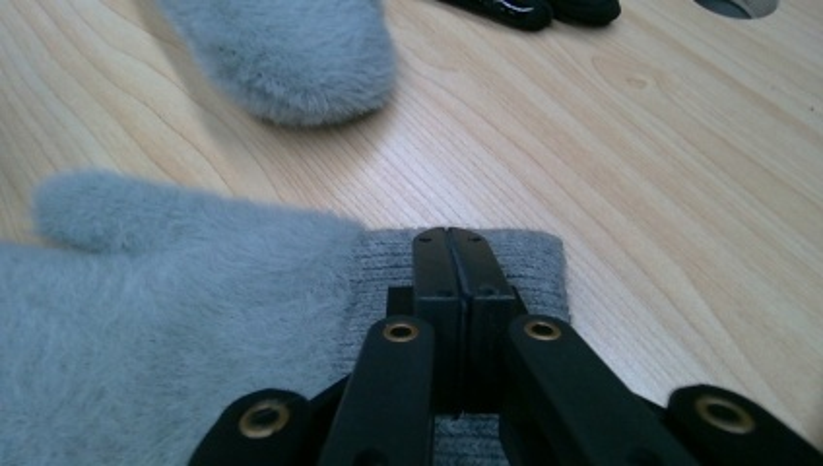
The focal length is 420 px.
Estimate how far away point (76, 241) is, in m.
0.130
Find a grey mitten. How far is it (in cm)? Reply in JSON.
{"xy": [296, 55], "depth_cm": 16.5}
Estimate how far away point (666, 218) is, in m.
0.164
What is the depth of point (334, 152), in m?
0.175
